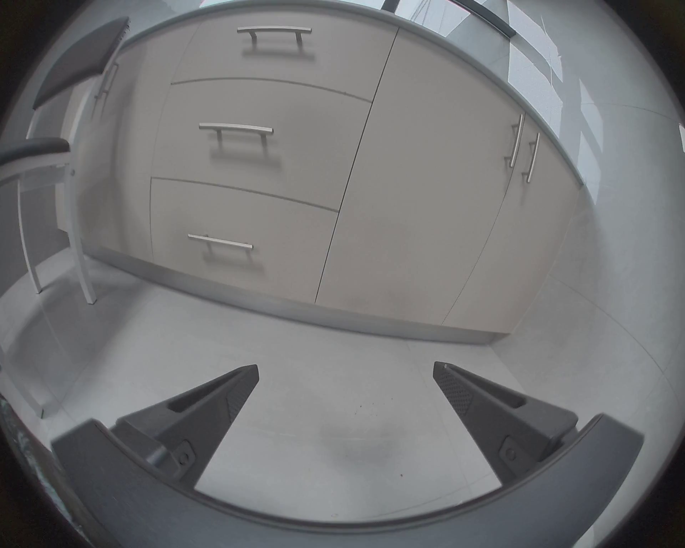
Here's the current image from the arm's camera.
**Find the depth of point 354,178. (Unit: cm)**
It's 32.2cm away.

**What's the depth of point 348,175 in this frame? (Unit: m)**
It's 0.319m away.

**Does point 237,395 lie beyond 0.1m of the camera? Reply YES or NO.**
NO

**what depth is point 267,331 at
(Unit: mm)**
Roughly 456mm.

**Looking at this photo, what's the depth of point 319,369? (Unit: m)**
Somewhere near 0.403m.

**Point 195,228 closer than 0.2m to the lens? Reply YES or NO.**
NO

